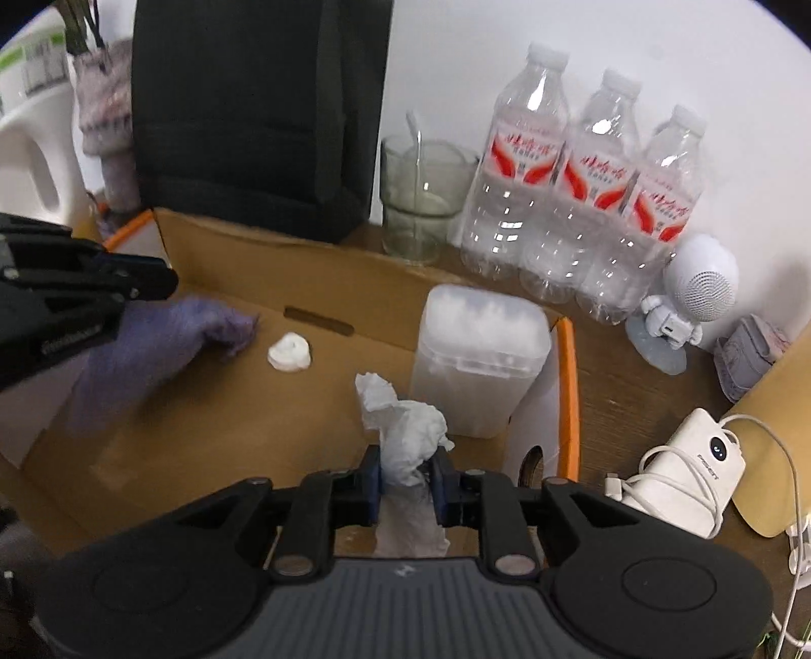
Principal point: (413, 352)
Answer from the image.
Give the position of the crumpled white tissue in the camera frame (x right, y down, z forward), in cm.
0.0, 2.2, 12.4
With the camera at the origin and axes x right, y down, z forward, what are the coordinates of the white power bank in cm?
19.2, 7.1, 19.1
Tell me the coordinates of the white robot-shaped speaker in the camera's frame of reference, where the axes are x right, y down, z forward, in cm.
25.1, -6.2, 25.5
